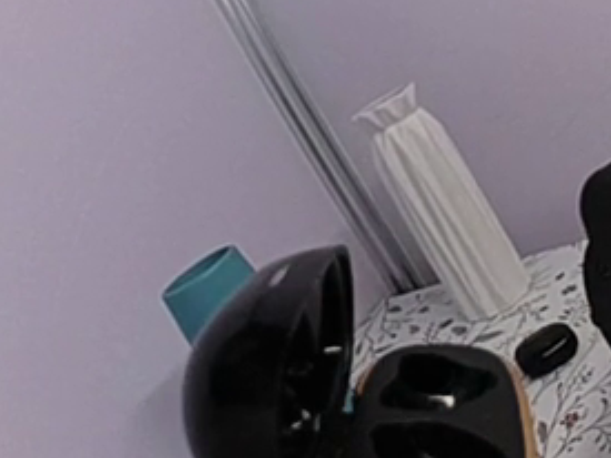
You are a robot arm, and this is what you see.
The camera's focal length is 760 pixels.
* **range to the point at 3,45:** 715 millimetres
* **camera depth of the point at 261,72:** 947 millimetres
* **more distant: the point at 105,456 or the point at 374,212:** the point at 374,212
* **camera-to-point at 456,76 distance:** 820 millimetres
